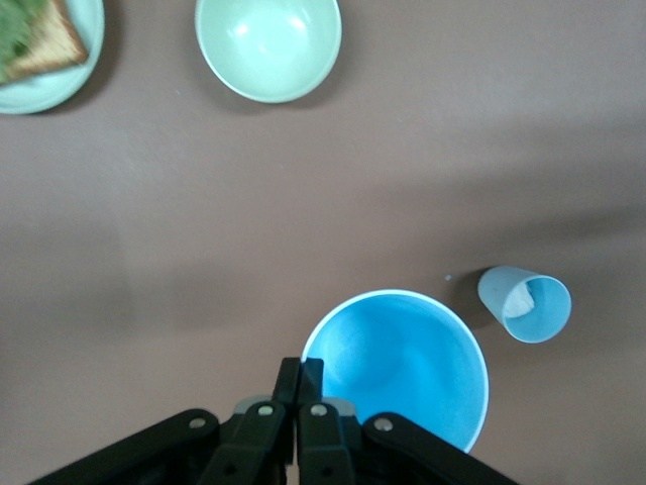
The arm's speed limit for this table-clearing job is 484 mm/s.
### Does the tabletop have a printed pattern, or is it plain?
The tabletop is plain, with only soft shadows and light reflections across it.

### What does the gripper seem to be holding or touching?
The rim of the blue bowl

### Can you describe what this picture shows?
A black gripper is over a brownish-grey surface with a blue bowl, a pale green bowl, a light blue cup lying on its side with something white inside, and part of a plate with bread and something green on it.

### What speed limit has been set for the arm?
The arm's speed limit is 484 mm/s.

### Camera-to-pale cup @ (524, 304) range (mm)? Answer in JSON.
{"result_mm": 457}

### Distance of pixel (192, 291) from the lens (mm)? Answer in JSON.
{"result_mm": 471}

